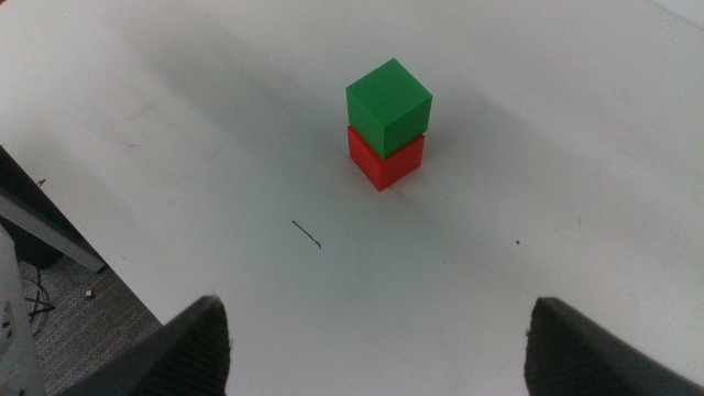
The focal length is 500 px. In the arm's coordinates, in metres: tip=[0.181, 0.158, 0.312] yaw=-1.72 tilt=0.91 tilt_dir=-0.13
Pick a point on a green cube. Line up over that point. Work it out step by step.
Green cube: pixel (389, 100)
Going straight down, the gripper lands: below the image
Error right in the image ≈ 0.019 m
Error up in the image ≈ 0.234 m
Image right, in the arm's axes = (cos(yaw), sin(yaw)) = (cos(-1.72), sin(-1.72)) = (-0.149, -0.989)
Image up, in the arm's axes = (-sin(yaw), cos(yaw)) = (0.989, -0.149)
Move = error right · image right + error up · image up = 0.019 · (-0.149, -0.989) + 0.234 · (0.989, -0.149) = (0.229, -0.054) m
New position = tip + move = (0.181, 0.158) + (0.229, -0.054) = (0.410, 0.104) m
Distance to move = √(0.229² + (-0.054)²) = 0.235 m
Lined up before moving (within 0.02 m)? 0.235 ≥ 0.02, so no
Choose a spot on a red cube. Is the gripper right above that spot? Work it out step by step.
Red cube: pixel (385, 171)
Going straight down, the gripper lands: below the image
Error right in the image ≈ 0.018 m
Error up in the image ≈ 0.219 m
Image right, in the arm's axes = (cos(yaw), sin(yaw)) = (cos(-1.72), sin(-1.72)) = (-0.149, -0.989)
Image up, in the arm's axes = (-sin(yaw), cos(yaw)) = (0.989, -0.149)
Move = error right · image right + error up · image up = 0.018 · (-0.149, -0.989) + 0.219 · (0.989, -0.149) = (0.214, -0.050) m
New position = tip + move = (0.181, 0.158) + (0.214, -0.050) = (0.395, 0.108) m
Distance to move = √(0.214² + (-0.050)²) = 0.220 m
Lined up (within 0.02 m)? 0.220 ≥ 0.02, so no
